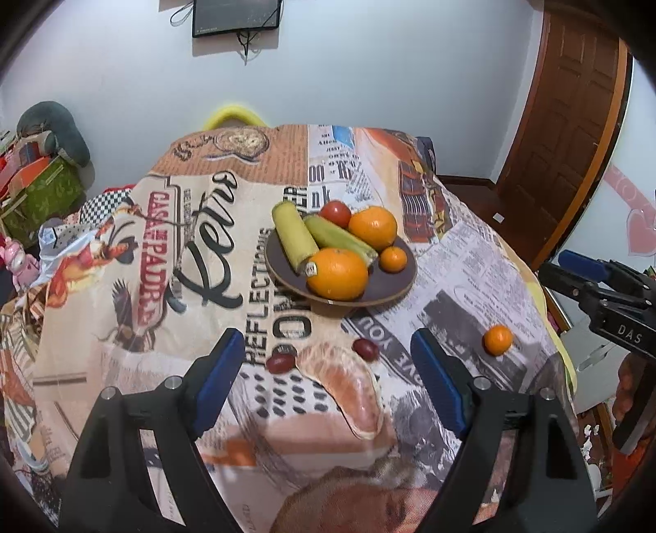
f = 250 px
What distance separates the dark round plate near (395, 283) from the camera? Depth: 0.294 metres.
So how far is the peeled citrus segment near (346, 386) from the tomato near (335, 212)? That's roughly 0.228 metres.
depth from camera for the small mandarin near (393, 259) Its depth is about 0.306 metres.
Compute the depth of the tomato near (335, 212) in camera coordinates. The depth is 0.345 metres.
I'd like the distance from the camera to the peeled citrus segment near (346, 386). Estimated at 0.201 metres.
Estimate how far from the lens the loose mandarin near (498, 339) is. I'd estimate 0.237 metres.
